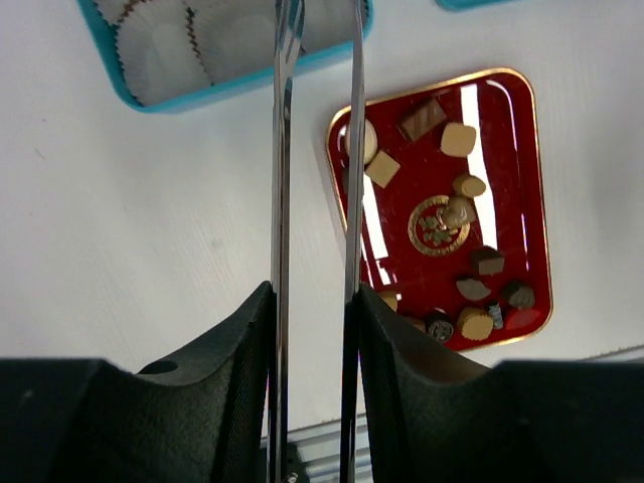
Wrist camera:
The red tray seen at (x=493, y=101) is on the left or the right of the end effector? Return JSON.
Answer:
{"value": "right"}
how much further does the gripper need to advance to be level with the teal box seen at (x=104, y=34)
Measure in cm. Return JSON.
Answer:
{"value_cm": 20.7}
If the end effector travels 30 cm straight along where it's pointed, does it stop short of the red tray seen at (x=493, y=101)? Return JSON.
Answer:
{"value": false}
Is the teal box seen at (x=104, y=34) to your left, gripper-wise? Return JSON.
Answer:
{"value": true}
